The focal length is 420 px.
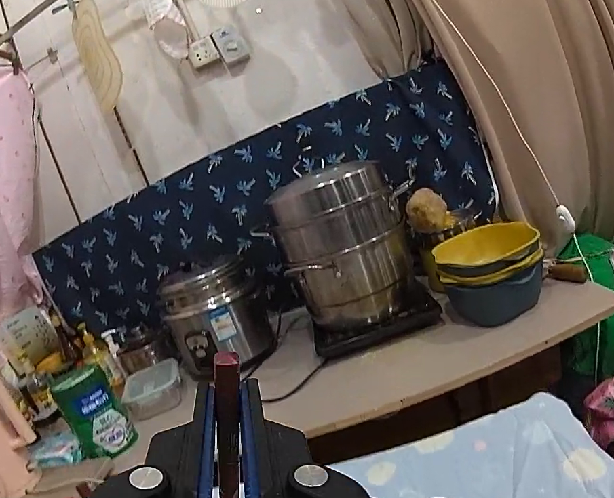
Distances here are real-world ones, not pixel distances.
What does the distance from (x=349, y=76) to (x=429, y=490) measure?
1.16 meters

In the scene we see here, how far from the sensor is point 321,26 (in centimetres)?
122.2

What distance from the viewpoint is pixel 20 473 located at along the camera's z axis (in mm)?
598

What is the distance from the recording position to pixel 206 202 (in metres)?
1.18

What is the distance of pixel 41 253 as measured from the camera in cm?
120.0

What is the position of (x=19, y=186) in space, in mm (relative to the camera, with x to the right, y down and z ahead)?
(-922, -230, 1132)

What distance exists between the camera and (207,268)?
97.3 centimetres

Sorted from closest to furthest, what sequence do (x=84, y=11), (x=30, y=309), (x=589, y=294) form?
(x=589, y=294) → (x=84, y=11) → (x=30, y=309)

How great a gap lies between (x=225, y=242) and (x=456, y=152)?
0.70 metres

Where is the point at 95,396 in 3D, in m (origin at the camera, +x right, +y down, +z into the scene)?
(-0.414, 0.290, 0.721)

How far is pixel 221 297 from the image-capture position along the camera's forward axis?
957 millimetres

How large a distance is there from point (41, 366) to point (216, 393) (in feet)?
4.02

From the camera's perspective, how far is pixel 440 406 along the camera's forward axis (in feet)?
2.56

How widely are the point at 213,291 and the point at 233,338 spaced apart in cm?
12.0

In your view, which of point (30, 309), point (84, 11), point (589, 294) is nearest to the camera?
point (589, 294)

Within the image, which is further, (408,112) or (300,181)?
(408,112)

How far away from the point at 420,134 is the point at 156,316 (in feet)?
3.22

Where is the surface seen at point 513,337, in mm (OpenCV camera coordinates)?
(389, 149, 700)

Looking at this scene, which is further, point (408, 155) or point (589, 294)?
point (408, 155)

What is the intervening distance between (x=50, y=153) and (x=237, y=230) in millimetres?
740

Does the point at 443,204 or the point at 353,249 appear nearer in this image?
the point at 353,249

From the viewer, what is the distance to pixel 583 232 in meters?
1.11

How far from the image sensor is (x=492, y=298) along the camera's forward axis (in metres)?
0.74
